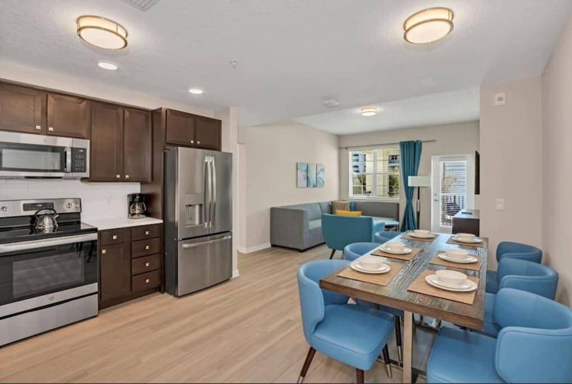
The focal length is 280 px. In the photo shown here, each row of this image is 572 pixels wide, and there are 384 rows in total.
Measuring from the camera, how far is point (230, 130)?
3994 millimetres

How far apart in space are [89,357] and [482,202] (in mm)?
3994

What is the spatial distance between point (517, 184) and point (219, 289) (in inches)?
140

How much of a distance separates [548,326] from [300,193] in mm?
5398

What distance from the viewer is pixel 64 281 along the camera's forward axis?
2.61m

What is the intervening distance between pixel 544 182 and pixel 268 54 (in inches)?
112

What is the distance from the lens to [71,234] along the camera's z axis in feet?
8.58

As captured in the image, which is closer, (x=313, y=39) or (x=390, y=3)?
(x=390, y=3)

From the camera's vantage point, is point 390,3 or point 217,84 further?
point 217,84

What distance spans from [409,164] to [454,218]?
9.65 feet

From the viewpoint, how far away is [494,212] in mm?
3102

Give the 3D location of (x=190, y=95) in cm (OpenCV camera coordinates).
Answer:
(-117, -118, 350)

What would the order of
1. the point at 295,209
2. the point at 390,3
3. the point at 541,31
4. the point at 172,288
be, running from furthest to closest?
the point at 295,209, the point at 172,288, the point at 541,31, the point at 390,3

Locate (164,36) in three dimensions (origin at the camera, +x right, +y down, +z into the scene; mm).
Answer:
(-898, -1150, 2111)

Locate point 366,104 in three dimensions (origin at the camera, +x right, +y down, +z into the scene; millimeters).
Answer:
(1121, -1211, 3959)

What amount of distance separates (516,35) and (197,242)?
3553 millimetres

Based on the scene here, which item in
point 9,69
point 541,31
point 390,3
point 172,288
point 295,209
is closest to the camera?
point 390,3

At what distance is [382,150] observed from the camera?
766 centimetres

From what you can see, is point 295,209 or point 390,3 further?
point 295,209

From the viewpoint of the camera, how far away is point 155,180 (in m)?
3.52

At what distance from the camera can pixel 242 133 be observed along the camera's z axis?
533 centimetres

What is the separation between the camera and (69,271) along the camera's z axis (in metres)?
2.64

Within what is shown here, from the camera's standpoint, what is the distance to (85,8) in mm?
1778
